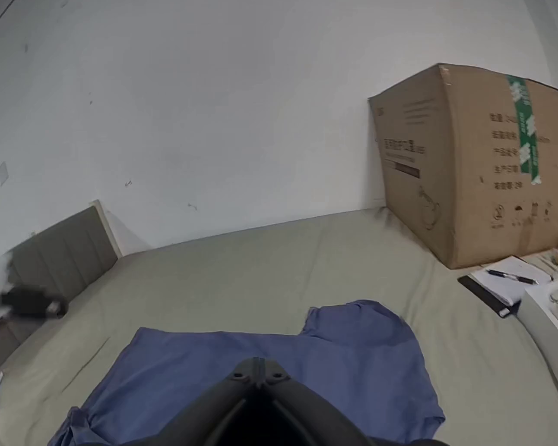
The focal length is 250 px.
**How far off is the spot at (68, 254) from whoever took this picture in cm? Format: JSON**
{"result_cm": 88.4}

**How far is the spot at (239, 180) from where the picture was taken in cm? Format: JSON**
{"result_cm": 112.3}

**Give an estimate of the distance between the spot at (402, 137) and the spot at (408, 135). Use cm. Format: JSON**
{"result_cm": 5.9}

